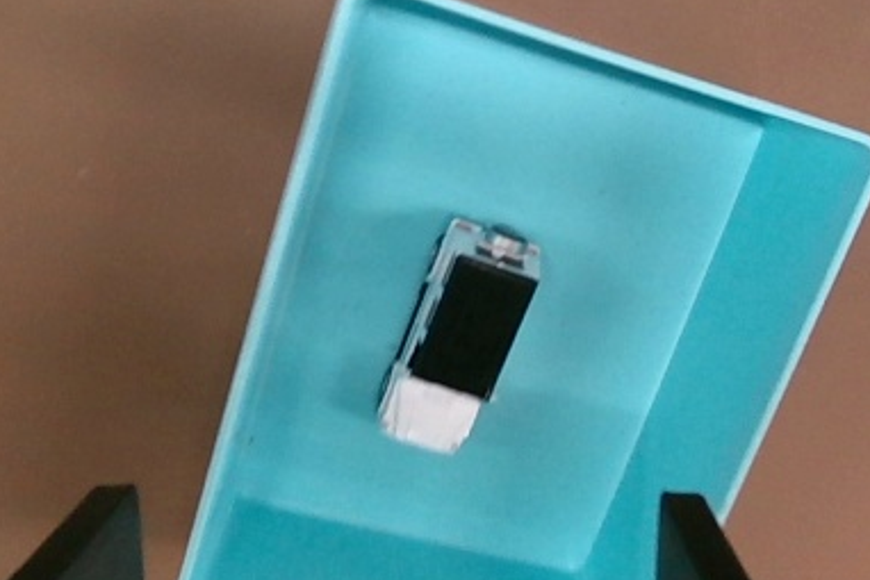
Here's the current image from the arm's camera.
Question: Does reaching the small white toy jeep at (468,337) mean moving the hand left or right?
1: right
2: left
Answer: 1

Question: The open cyan plastic bin at (299,212) - right of the hand or not?
1: No
2: Yes
Answer: 1

Question: what is distance of the small white toy jeep at (468,337) to the camera
1: 12.2 inches
2: 17.3 inches
Answer: 2

Question: How far does the TCP still need to travel forward to reach the level of the open cyan plastic bin at (299,212)?
1: 9.5 inches
2: 17.8 inches
Answer: 1

